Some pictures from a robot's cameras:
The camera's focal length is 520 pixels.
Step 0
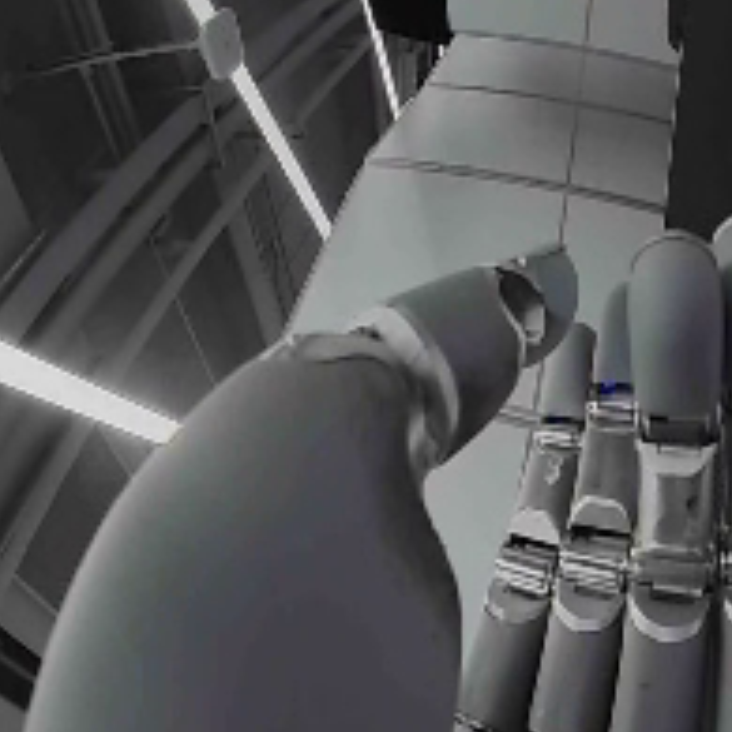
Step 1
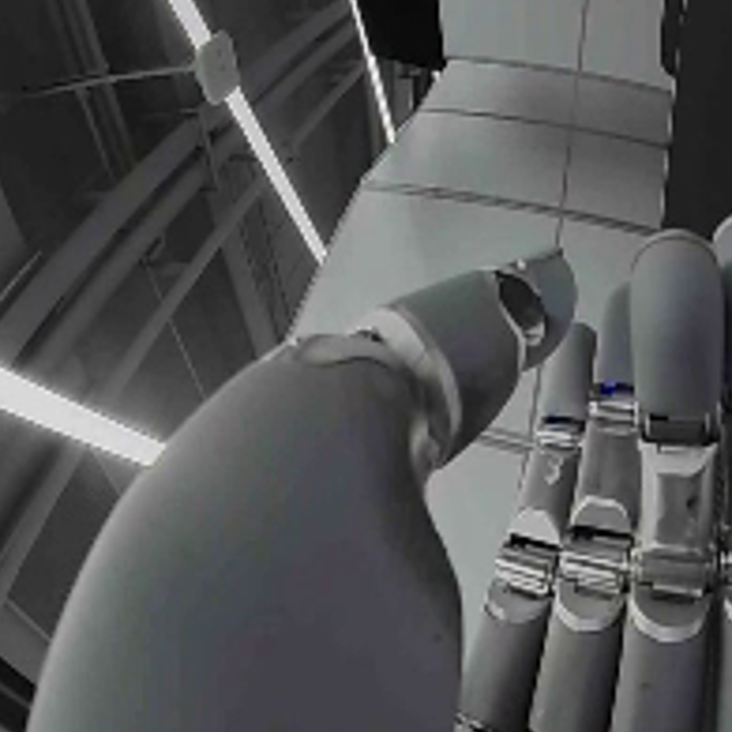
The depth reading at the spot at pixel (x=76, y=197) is 7.8 feet.
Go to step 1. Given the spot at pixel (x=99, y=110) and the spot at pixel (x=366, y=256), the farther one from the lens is the spot at pixel (x=99, y=110).
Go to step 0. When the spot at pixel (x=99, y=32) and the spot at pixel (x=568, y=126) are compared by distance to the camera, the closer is the spot at pixel (x=568, y=126).
